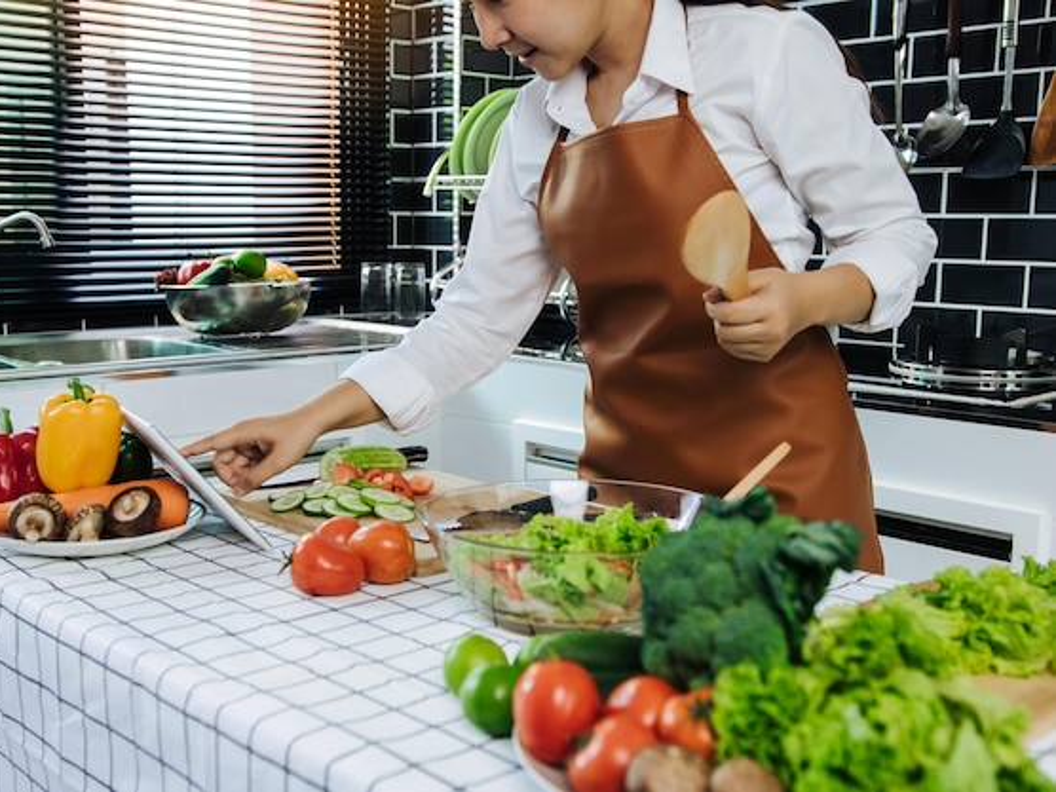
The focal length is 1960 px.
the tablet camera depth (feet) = 6
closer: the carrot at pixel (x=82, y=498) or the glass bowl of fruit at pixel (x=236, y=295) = carrot
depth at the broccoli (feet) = 4
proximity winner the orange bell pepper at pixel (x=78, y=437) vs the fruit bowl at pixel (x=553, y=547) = fruit bowl
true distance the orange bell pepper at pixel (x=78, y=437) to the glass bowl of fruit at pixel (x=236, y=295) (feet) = 4
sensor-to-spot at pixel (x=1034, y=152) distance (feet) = 9
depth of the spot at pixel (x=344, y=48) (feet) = 12
